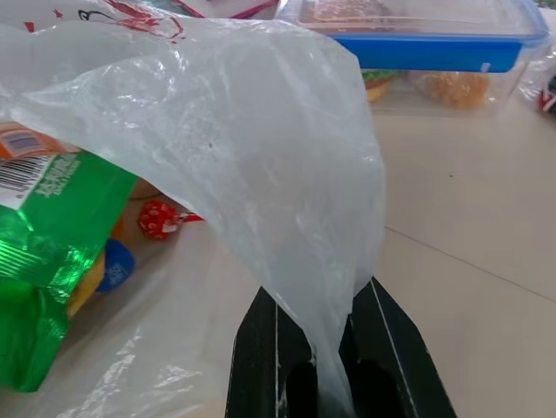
Work out how far the green packet at column 29, row 261 is from the camera's viewpoint. (in mm) Roughly is fine. Number only.
=> 146
depth from camera for the surface at column 344, row 341
(in mm) Roughly is fine. Number only.
=> 65
For this photo, is the surface at column 76, row 270 or the surface at column 313, row 37 closer to the camera?
=> surface at column 313, row 37
Depth of the surface at column 164, row 243 from the viewer, in mm? Roughly is fine. Number only.
=> 207
closer to camera: the surface at column 363, row 277 or the surface at column 85, row 356?
=> surface at column 363, row 277
Taking depth into account, what's the distance between the surface at column 344, row 341 and the green packet at column 29, row 261, in mm? Roughly is fine. Number only.
=> 140
Tell me the distance from the viewpoint to the surface at column 362, row 270. (in mm) Roughly is fine. Number only.
=> 72
